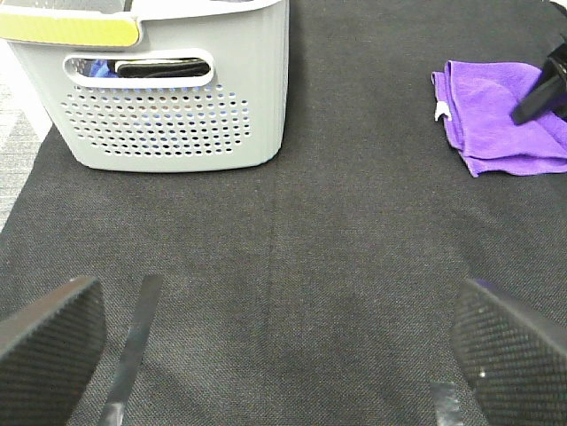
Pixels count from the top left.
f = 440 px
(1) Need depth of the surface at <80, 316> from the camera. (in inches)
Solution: 3.9
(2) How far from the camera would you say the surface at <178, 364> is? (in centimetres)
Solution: 34.0
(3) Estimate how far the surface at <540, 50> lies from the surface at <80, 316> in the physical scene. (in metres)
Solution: 0.640
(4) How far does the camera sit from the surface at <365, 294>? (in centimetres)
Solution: 37.1
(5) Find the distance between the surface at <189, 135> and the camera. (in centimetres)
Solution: 41.9
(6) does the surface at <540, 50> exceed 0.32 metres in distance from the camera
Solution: yes
